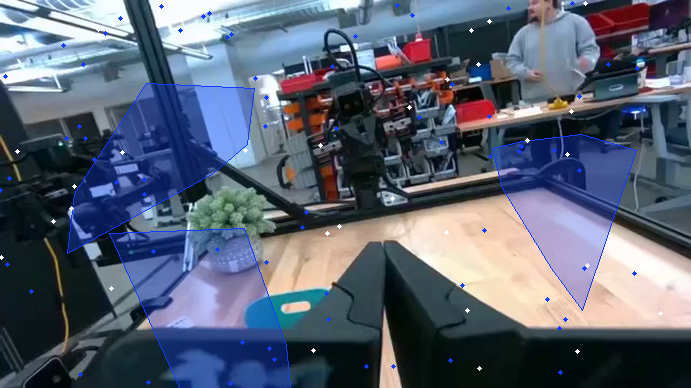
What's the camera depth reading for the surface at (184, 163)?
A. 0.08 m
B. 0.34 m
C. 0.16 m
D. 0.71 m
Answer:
D.
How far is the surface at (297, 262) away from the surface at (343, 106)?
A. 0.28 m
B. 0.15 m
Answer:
A.
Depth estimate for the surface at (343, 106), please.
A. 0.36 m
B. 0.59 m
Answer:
B.
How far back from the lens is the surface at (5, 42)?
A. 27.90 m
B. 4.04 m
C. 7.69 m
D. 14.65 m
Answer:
B.
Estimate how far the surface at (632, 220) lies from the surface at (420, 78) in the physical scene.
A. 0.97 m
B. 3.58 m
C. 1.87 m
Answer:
C.
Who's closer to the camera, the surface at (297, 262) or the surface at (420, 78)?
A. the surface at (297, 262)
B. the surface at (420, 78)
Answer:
A.
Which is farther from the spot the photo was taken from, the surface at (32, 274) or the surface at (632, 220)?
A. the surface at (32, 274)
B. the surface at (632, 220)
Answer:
A.
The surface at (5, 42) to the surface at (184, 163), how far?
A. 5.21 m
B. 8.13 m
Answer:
A.
